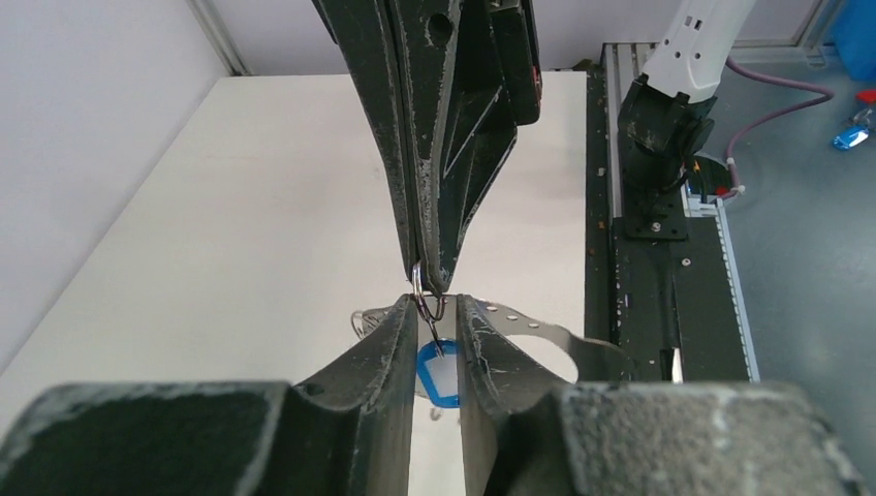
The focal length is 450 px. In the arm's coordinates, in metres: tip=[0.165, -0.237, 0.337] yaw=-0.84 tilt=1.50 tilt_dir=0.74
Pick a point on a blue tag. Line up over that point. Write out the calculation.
Blue tag: pixel (430, 371)
Where the gripper would land: (435, 302)
Gap right in the picture: about -0.005 m
Gap up in the picture: about -0.019 m
Picture right, in the arm's axes = (cos(yaw), sin(yaw)) = (cos(-0.84), sin(-0.84)) = (0.667, -0.745)
Picture up, in the arm's axes = (-sin(yaw), cos(yaw)) = (0.745, 0.667)
Move = gap right * picture right + gap up * picture up = -0.005 * (0.667, -0.745) + (-0.019) * (0.745, 0.667) = (-0.017, -0.009) m
New position = tip + move = (0.165, -0.237) + (-0.017, -0.009) = (0.148, -0.246) m
Length of the move = sqrt((-0.017)^2 + (-0.009)^2) = 0.019 m
Lined up before the move (within 0.02 m)? 0.019 < 0.02, so yes
